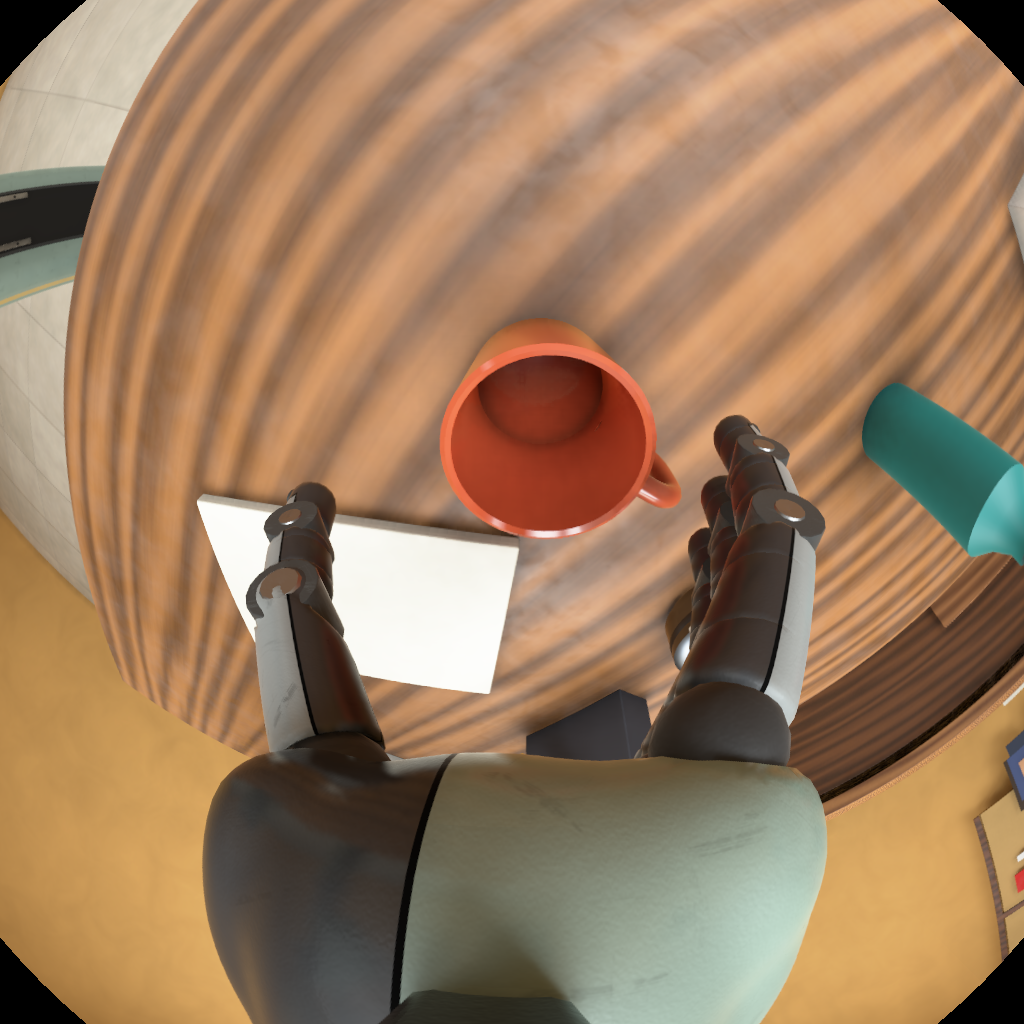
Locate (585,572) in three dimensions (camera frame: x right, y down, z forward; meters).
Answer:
(0.055, 0.045, 0.294)

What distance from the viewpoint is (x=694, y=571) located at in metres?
0.132

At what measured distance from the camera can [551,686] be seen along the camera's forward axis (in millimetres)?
390

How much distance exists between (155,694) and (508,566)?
0.902 meters

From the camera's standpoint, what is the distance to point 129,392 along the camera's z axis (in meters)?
0.206

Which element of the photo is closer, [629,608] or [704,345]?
[704,345]

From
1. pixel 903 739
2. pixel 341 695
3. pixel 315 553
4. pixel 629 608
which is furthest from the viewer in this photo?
pixel 903 739

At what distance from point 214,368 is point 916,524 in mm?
624

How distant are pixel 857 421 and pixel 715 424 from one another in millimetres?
127

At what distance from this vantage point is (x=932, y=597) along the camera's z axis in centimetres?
33.2

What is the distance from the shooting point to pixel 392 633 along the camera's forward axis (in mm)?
326

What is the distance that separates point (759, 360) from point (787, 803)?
0.242 meters

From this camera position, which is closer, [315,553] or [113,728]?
[315,553]

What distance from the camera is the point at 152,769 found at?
1.508 meters

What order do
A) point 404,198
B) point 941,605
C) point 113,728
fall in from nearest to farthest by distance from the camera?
point 404,198
point 941,605
point 113,728

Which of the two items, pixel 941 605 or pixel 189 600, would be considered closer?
pixel 189 600

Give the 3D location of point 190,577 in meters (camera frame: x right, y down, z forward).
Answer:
(-0.336, 0.068, 0.321)

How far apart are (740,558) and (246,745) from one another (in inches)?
38.59

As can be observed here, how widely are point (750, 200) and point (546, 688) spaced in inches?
17.42

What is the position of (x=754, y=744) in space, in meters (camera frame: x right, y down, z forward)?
(0.027, 0.026, 0.033)

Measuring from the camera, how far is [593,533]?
0.273m

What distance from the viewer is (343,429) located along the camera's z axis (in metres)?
0.231

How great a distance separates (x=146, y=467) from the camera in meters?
0.246
